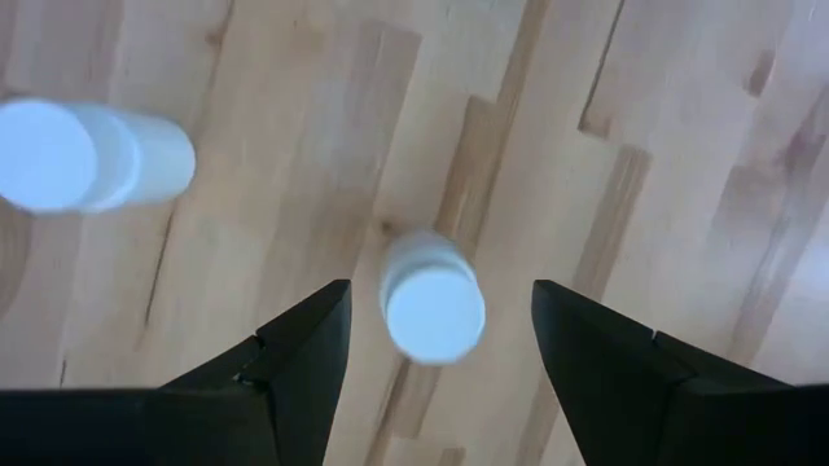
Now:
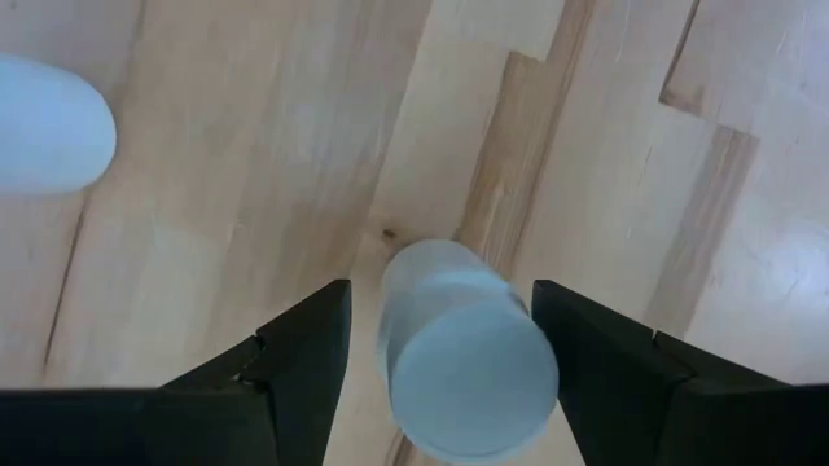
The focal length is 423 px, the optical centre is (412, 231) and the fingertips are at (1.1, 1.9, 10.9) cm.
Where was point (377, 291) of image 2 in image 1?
[378, 269]
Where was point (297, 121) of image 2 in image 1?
[319, 148]
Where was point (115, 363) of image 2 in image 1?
[194, 324]
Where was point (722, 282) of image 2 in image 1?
[627, 260]
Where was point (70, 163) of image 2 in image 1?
[164, 182]
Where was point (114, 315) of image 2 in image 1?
[193, 288]
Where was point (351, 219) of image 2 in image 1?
[359, 217]
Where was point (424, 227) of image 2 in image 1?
[411, 220]
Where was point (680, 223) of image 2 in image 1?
[595, 217]
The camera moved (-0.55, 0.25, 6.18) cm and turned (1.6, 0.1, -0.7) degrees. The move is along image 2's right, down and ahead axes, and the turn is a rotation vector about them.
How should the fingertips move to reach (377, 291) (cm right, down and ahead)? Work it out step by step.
Match in image 1: (378, 269)
Lens distortion: small, but the parallax is too slight for a reliable depth
Depth by eye ~ 15.3 cm
Right of the camera = (x - centre x) * depth / focal length = (377 - 412) * 15.3 / 423 = -1.3 cm
Down from the camera = (y - centre y) * depth / focal length = (291 - 231) * 15.3 / 423 = 2.2 cm
From the fingertips = (right, down, depth) - fingertips = (-1.3, 2.2, 15.3) - (1.1, 1.9, 10.9) = (-2.4, 0.3, 4.4) cm
Is that point where the fingertips would close? no
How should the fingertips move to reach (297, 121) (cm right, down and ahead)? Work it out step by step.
Match in image 1: (319, 148)
Lens distortion: small
Without the rotation = (319, 148) rotated by (-1.6, -0.1, 0.7) degrees = (320, 159)
Disparity in y = 159 - 121 = 38 px
Pixels from centre = 159 - 231 = -72 px
Depth = (focal length * move down - pixels from centre * move ahead) / disparity = (423 * 0.25 - (-72) * 6.18) / 38 = (105.75 - (-444.96)) / 38 = 550.71 / 38 = 14.5 cm
Right of the camera = (x - centre x) * depth / focal length = (297 - 412) * 14.5 / 423 = -3.9 cm
Down from the camera = (y - centre y) * depth / focal length = (121 - 231) * 14.5 / 423 = -3.8 cm
From the fingertips = (right, down, depth) - fingertips = (-3.9, -3.8, 14.5) - (1.1, 1.9, 10.9) = (-5.0, -5.7, 3.6) cm
Is that point where the fingertips would close? no
